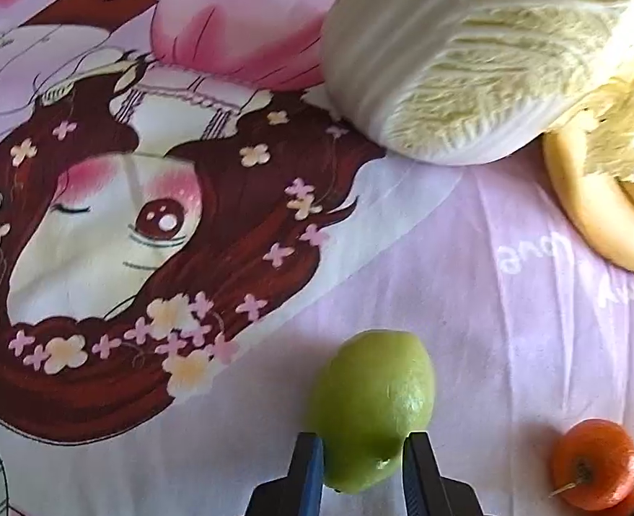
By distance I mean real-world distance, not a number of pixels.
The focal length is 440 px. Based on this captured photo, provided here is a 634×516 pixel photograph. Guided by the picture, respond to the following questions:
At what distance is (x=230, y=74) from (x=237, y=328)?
5.49 inches

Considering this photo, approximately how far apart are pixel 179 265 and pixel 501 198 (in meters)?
0.152

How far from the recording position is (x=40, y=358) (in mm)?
134

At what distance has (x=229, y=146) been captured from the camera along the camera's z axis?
19.1cm

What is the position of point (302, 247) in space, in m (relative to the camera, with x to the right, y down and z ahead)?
(-0.006, -0.004, 0.173)

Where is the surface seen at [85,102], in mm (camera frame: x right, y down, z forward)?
(-112, -79, 186)

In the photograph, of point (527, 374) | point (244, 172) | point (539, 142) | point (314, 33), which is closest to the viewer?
point (527, 374)

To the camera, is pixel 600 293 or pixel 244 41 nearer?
pixel 600 293

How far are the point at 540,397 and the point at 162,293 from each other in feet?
0.507

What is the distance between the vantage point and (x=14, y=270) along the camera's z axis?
14.8 centimetres

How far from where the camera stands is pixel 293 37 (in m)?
0.250

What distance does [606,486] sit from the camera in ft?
0.401

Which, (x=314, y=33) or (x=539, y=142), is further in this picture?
(x=314, y=33)

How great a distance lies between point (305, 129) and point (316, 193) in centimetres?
3.9

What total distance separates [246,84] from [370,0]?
8.7 centimetres

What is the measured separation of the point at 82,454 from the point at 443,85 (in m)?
0.180

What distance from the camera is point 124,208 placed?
0.167m

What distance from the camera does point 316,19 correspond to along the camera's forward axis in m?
0.265

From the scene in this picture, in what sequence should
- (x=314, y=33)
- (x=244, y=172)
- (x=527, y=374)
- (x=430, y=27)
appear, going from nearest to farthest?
(x=430, y=27)
(x=527, y=374)
(x=244, y=172)
(x=314, y=33)

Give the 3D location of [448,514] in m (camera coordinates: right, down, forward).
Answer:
(0.026, 0.051, 0.075)

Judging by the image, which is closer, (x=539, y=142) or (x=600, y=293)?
(x=600, y=293)

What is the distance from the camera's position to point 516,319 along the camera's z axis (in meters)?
0.173

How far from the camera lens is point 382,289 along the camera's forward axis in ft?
0.558
